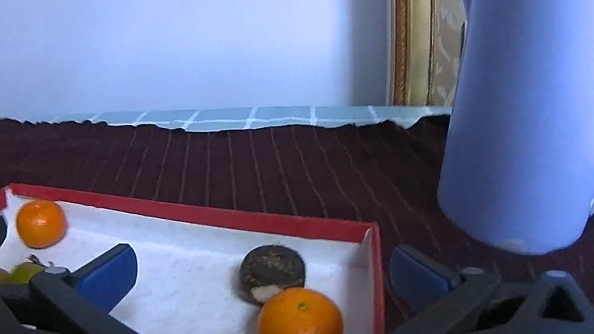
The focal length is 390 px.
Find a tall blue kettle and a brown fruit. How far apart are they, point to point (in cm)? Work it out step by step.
Tall blue kettle: at (536, 104), depth ≈ 21.1 cm
Brown fruit: at (272, 273), depth ≈ 21.0 cm
Difference in the image plane ≈ 20.5 cm
Depth difference = 21.1 − 21.0 = 0.1 cm
Straight-line distance = √(difference in the image plane² + depth difference²) = √(20.5² + 0.1²) = 20.5 cm
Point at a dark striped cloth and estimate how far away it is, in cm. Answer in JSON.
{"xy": [277, 167], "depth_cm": 39.6}
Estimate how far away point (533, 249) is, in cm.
23.1
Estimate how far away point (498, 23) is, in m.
0.220
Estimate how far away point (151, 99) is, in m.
0.890
